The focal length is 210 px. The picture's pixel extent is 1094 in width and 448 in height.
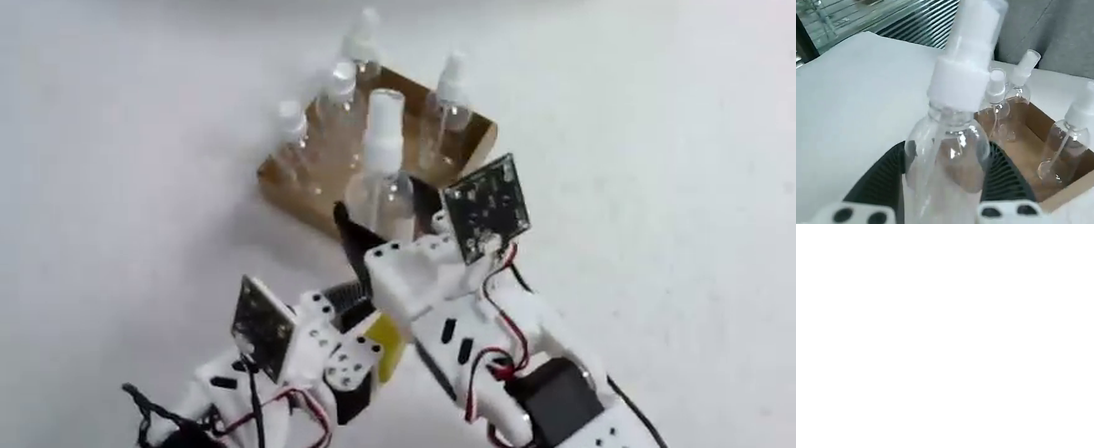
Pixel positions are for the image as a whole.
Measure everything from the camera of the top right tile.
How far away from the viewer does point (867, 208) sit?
0.074m

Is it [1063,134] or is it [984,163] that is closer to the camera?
[984,163]

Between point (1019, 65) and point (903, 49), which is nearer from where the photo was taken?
point (1019, 65)

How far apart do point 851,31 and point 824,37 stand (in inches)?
3.99

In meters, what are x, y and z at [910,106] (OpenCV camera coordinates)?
(-0.073, -0.012, 0.446)

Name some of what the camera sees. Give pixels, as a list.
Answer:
- clear bottle [949, 140]

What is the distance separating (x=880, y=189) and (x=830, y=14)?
2.652 feet

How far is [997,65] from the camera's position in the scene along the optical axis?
1.680 ft

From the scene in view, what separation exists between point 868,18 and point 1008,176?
0.897m

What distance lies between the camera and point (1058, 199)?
256 millimetres

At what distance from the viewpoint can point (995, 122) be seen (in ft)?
0.922

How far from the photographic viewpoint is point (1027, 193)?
0.287 feet

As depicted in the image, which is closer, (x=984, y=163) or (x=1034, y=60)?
(x=984, y=163)

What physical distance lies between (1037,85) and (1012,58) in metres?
0.096

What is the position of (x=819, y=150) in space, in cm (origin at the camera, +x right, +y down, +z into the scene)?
(-22.5, 7.0, 38.8)

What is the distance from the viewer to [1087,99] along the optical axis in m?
0.191

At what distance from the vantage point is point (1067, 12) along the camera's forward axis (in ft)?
1.199

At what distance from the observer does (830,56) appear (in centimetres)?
65.7
